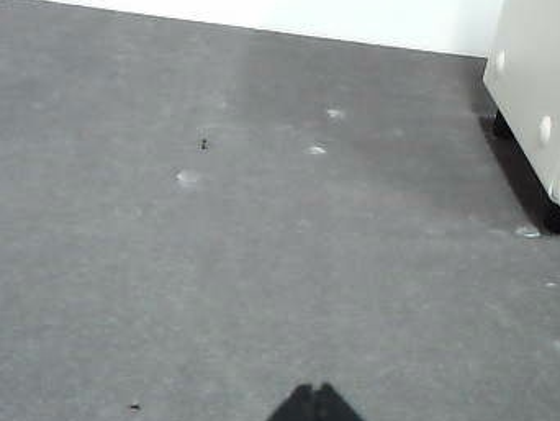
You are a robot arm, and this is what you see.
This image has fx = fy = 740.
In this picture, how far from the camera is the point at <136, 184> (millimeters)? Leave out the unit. 438
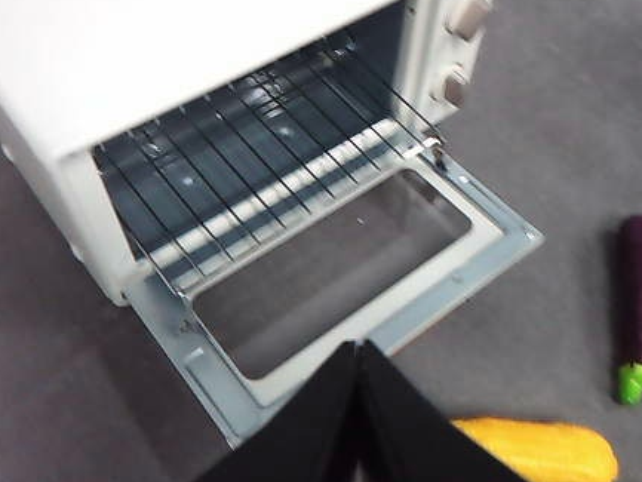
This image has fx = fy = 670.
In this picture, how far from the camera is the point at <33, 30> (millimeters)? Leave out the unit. 421
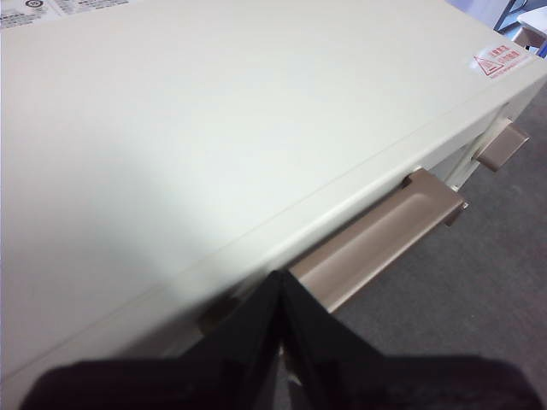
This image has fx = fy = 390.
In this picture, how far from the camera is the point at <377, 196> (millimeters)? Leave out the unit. 178
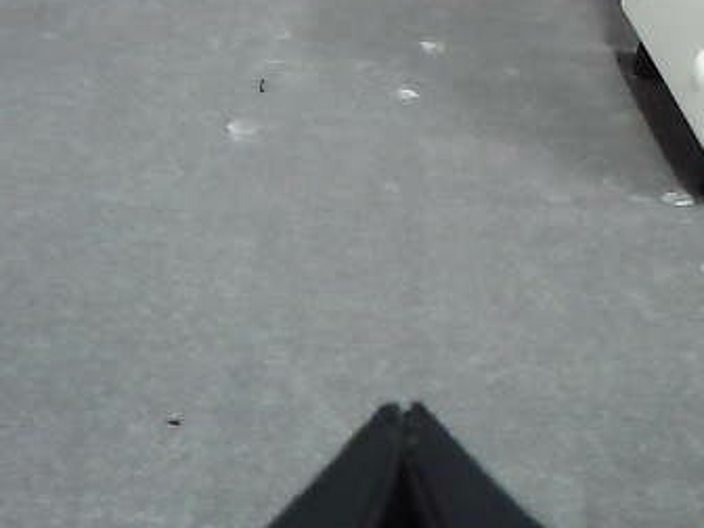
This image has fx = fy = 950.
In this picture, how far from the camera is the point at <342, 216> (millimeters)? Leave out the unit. 394
